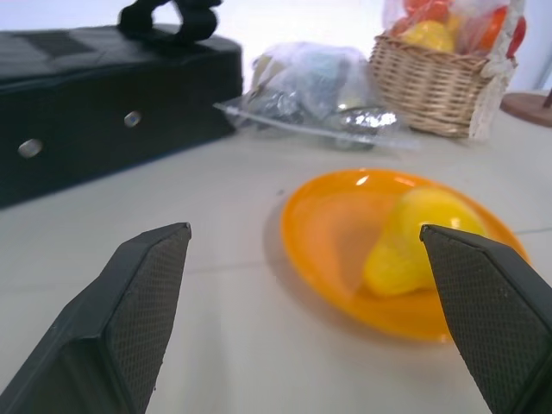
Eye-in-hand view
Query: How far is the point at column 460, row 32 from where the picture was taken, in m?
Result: 0.447 m, roughly.
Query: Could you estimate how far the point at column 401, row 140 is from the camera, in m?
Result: Estimated at 0.425 m.
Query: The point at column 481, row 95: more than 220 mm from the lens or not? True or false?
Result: True
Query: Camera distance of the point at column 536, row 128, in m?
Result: 0.484 m.
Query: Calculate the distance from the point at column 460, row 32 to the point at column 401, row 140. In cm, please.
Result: Roughly 17.5 cm.
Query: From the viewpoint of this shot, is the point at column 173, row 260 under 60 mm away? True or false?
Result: False
